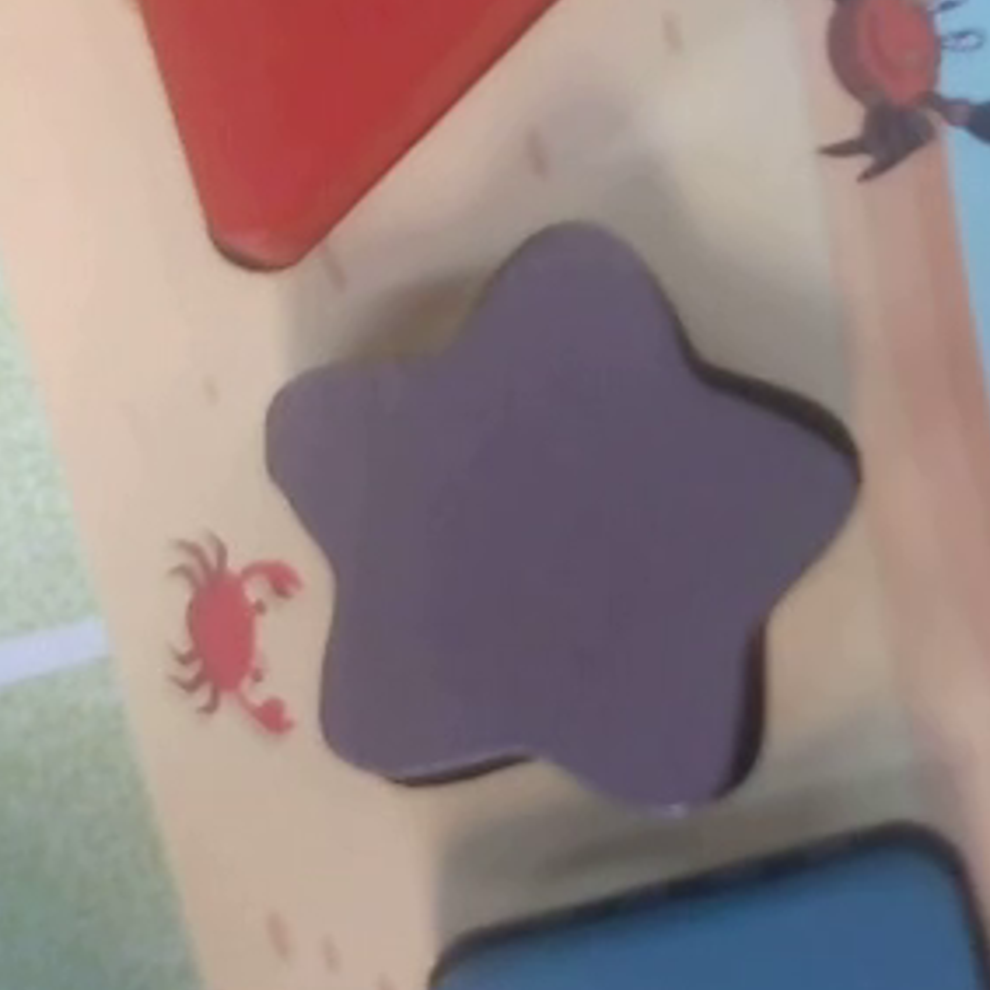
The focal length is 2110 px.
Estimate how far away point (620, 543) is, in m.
0.123
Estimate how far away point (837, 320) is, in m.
0.129
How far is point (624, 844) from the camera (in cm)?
13.0
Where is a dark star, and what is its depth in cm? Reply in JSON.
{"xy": [547, 536], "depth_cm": 12.3}
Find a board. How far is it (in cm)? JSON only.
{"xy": [974, 421], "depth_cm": 12.9}
